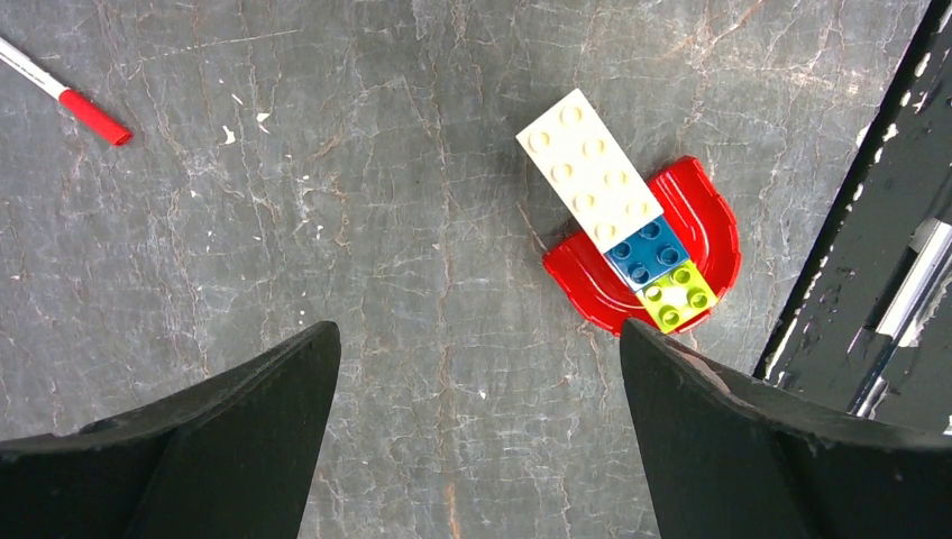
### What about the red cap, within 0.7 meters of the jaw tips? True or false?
true

